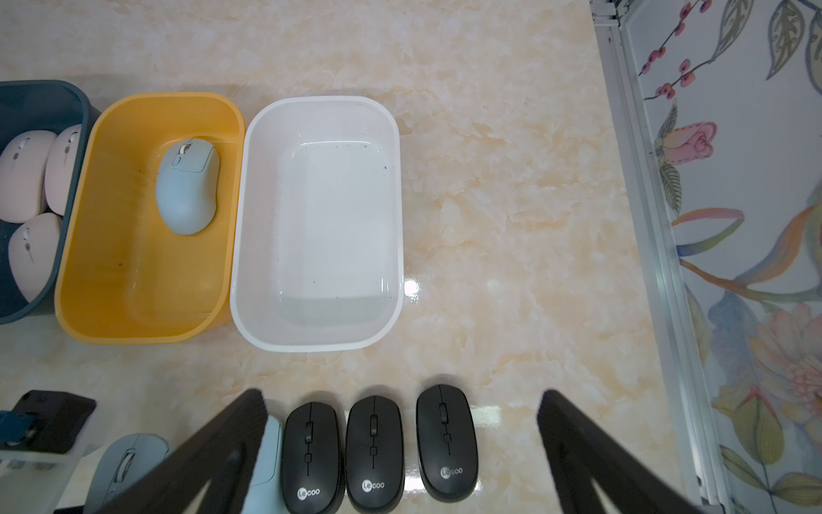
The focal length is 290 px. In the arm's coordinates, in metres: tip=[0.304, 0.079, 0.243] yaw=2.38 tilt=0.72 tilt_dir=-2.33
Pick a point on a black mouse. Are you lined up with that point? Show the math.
Black mouse: pixel (375, 455)
Going straight down, the gripper lands at: (402, 352)
Error right in the image ≈ -0.025 m
Error up in the image ≈ -0.084 m
Image right, in the arm's axes = (cos(yaw), sin(yaw)) = (cos(2.38), sin(2.38)) = (-0.724, 0.690)
Image up, in the arm's axes = (-sin(yaw), cos(yaw)) = (-0.690, -0.724)
Move = error right × image right + error up × image up = -0.025 × (-0.724, 0.690) + (-0.084) × (-0.690, -0.724) = (0.076, 0.044) m
Goal = tip + move = (0.304, 0.079) + (0.076, 0.044) = (0.380, 0.123) m
Length of the move = √(0.076² + 0.044²) = 0.088 m
Lined up (within 0.02 m)? 0.088 ≥ 0.02, so no
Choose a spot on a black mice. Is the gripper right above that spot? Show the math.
Black mice: pixel (446, 437)
Going straight down, the gripper lands at: (402, 352)
Error right in the image ≈ 0.044 m
Error up in the image ≈ -0.070 m
Image right, in the arm's axes = (cos(yaw), sin(yaw)) = (cos(2.38), sin(2.38)) = (-0.724, 0.690)
Image up, in the arm's axes = (-sin(yaw), cos(yaw)) = (-0.690, -0.724)
Move = error right × image right + error up × image up = 0.044 × (-0.724, 0.690) + (-0.070) × (-0.690, -0.724) = (0.016, 0.081) m
Goal = tip + move = (0.304, 0.079) + (0.016, 0.081) = (0.320, 0.160) m
Length of the move = √(0.016² + 0.081²) = 0.083 m
Lined up (within 0.02 m)? 0.083 ≥ 0.02, so no
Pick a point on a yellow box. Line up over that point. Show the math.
Yellow box: pixel (144, 281)
Going straight down, the gripper lands at: (402, 352)
Error right in the image ≈ -0.301 m
Error up in the image ≈ 0.069 m
Image right, in the arm's axes = (cos(yaw), sin(yaw)) = (cos(2.38), sin(2.38)) = (-0.724, 0.690)
Image up, in the arm's axes = (-sin(yaw), cos(yaw)) = (-0.690, -0.724)
Move = error right × image right + error up × image up = -0.301 × (-0.724, 0.690) + 0.069 × (-0.690, -0.724) = (0.170, -0.258) m
Goal = tip + move = (0.304, 0.079) + (0.170, -0.258) = (0.474, -0.179) m
Length of the move = √(0.170² + (-0.258)²) = 0.309 m
Lined up to begin with (within 0.02 m)? 0.309 ≥ 0.02, so no
